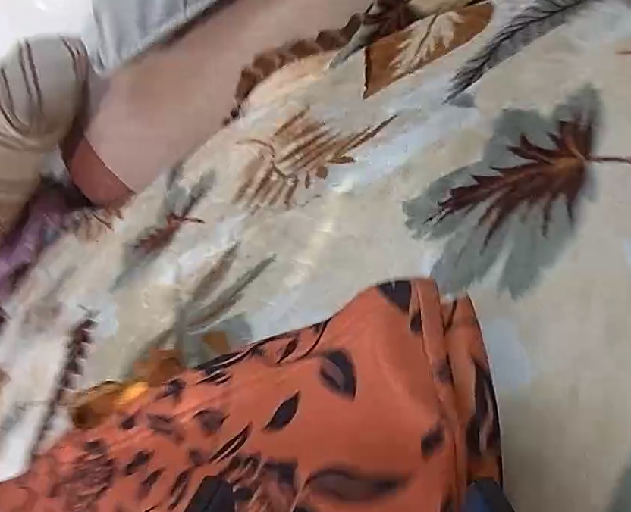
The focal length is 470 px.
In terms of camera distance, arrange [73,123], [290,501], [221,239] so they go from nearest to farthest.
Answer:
1. [290,501]
2. [221,239]
3. [73,123]

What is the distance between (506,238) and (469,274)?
0.029 metres

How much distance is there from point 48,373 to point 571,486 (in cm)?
54.6

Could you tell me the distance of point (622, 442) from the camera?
0.136 meters

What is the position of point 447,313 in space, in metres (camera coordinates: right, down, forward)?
(0.057, 0.024, 0.196)

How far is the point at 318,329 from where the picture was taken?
0.233 m

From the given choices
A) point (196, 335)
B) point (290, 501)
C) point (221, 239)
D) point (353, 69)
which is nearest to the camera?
point (290, 501)

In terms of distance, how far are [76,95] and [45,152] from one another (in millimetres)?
96

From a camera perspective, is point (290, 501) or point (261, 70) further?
point (261, 70)

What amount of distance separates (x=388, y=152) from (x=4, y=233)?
0.605m

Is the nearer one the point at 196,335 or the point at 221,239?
the point at 196,335

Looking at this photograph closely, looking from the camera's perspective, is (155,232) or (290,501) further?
(155,232)

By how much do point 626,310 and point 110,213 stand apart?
653mm

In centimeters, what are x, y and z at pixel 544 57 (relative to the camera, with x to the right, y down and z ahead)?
(17.0, -16.4, 30.7)

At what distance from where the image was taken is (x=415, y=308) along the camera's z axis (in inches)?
7.88

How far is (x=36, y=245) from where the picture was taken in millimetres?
661

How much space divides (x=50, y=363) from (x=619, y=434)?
1.856ft

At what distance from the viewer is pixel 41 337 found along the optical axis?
55.4cm

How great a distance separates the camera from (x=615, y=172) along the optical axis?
0.216 m

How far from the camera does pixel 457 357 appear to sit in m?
0.176

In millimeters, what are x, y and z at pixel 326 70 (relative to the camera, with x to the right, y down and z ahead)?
(9, -208, 490)

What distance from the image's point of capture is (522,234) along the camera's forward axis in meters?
0.228

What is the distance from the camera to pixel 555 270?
203 mm
